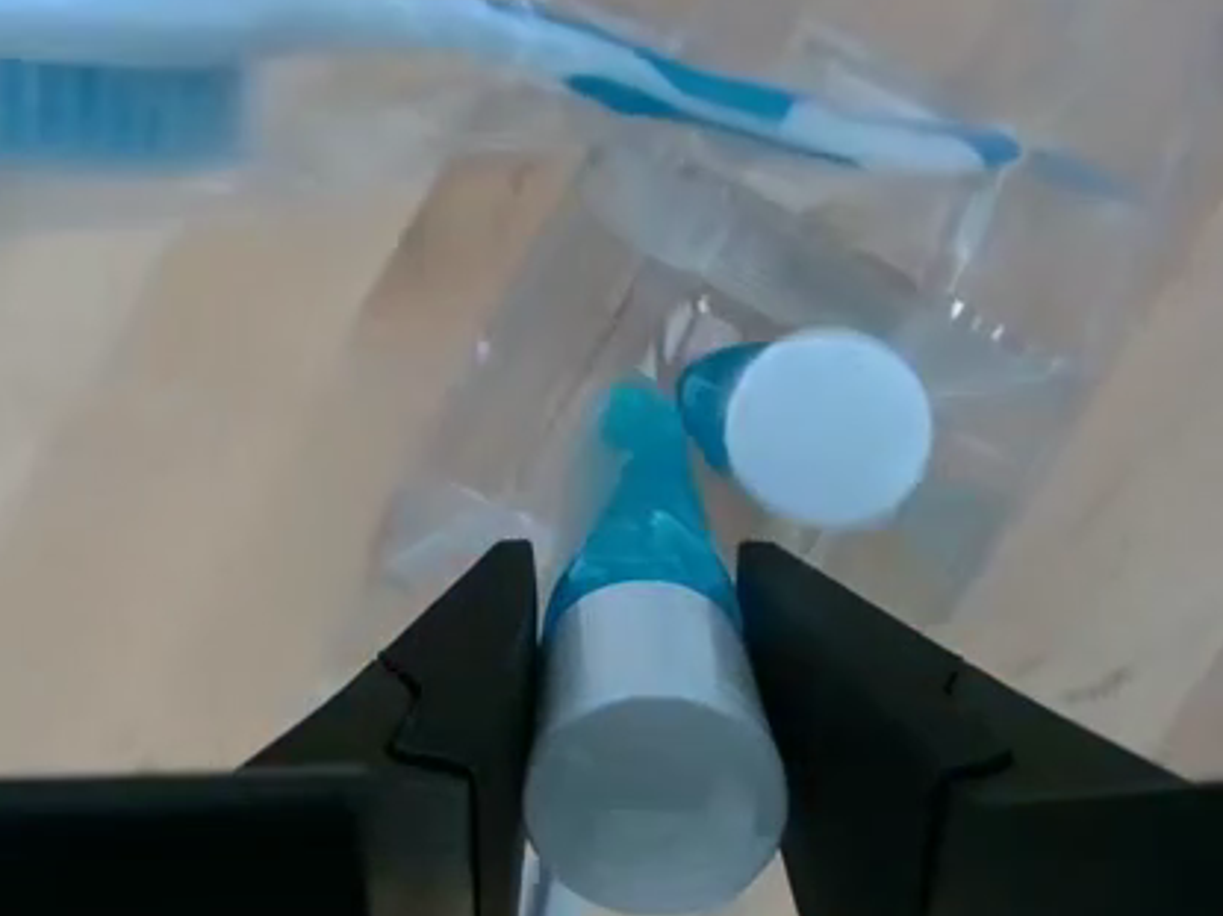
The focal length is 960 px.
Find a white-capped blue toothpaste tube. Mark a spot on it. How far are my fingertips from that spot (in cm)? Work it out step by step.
Where the fingertips would meet: at (635, 577), depth ≈ 11.0 cm
White-capped blue toothpaste tube: at (820, 425), depth ≈ 10.0 cm
Forward = object depth - fingertip depth = 10.0 - 11.0 = -1.0 cm
Right of the fingertips ≈ 1.9 cm
Down from the fingertips ≈ -1.7 cm
Straight-line distance = sqrt(forward^2 + right^2 + down^2) = sqrt((-1.0)^2 + 1.9^2 + (-1.7)^2) = 2.7 cm
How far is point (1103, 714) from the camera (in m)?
0.185
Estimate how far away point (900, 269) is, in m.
0.188
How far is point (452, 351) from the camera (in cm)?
20.3
